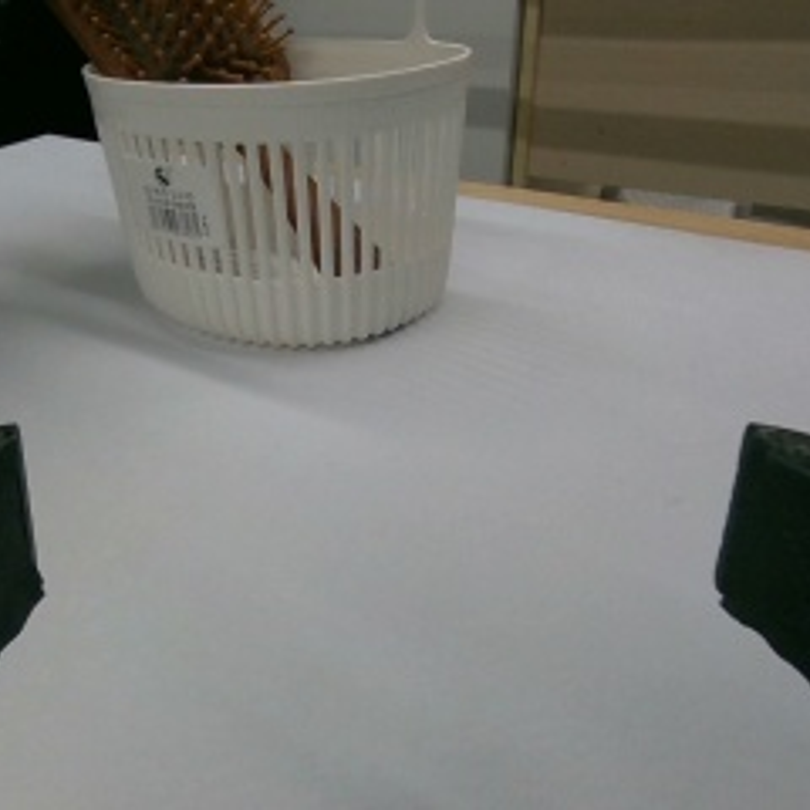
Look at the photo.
(1) What's the grasp width for the basket? I need it in centimetres.
Solution: About 9.7 cm.
(2) How long do you think the basket is? I need it in centimetres.
Solution: About 13.7 cm.
